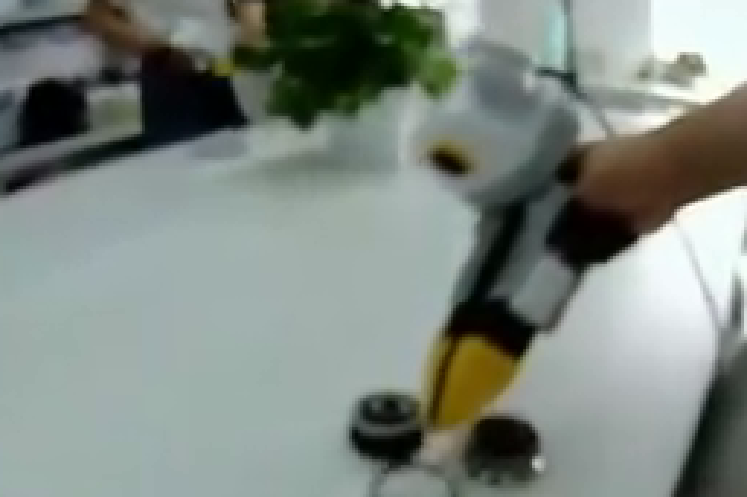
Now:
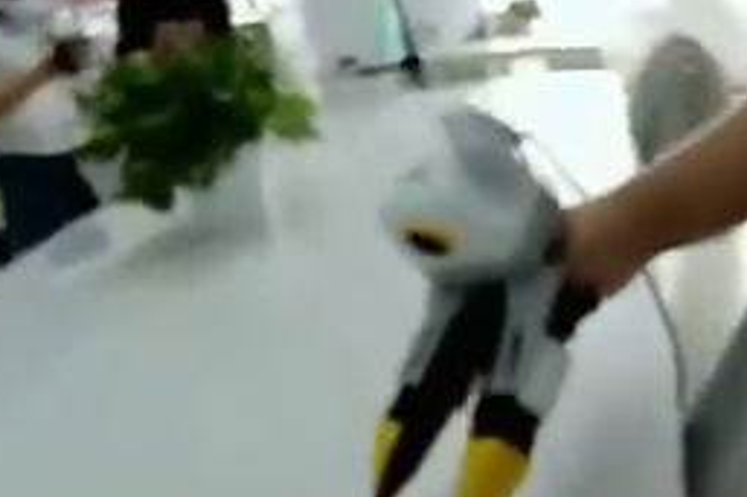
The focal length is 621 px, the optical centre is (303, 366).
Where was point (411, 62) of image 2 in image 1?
[569, 76]
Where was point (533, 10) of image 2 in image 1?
[699, 66]
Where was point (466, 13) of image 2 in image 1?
[635, 52]
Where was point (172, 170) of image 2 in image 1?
[320, 94]
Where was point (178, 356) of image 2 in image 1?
[284, 235]
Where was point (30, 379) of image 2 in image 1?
[144, 229]
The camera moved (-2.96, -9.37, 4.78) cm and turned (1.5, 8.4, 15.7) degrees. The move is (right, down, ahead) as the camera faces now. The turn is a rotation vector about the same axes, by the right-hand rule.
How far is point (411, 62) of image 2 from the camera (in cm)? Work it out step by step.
In image 1: (569, 76)
Lens distortion: too large to triangulate
Estimated depth ≈ 201.8 cm
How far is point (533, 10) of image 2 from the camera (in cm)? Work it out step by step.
In image 1: (699, 66)
Lens distortion: too large to triangulate
Estimated depth ≈ 354.6 cm
